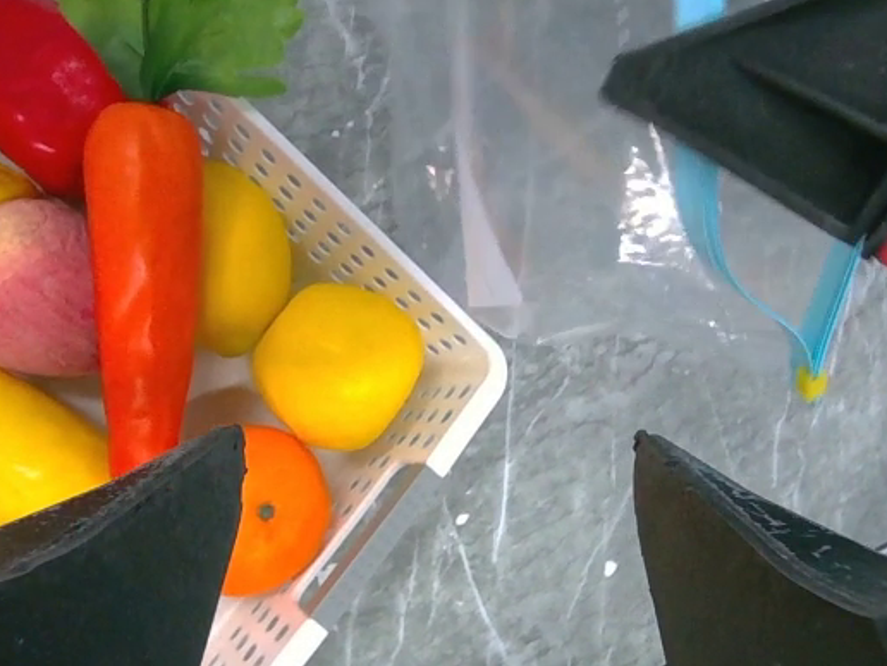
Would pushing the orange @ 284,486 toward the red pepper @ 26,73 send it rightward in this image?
no
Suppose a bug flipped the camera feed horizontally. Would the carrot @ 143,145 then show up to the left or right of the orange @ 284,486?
right
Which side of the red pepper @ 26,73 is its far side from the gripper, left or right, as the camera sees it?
left
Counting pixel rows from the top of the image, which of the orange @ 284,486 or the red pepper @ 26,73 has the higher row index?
the orange
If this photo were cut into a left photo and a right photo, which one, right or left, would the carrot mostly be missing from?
right
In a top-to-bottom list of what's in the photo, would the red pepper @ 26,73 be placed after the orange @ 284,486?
no
